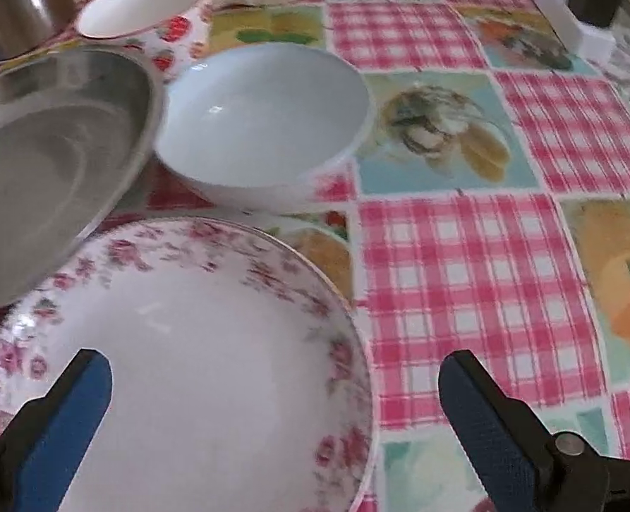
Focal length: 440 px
Question: If I'm looking through this camera, how far away is the spot at 257,461? Roughly is fine. Tell me briefly.
Answer: Depth: 7 inches.

Question: How far into the scene is the spot at 389,368, counting from the camera? Roughly is fine. Tell me briefly.
Answer: 8 inches.

Question: Distance of the spot at 82,259 from the lens? Roughly is fine. Tell me briefly.
Answer: 8 inches from the camera.

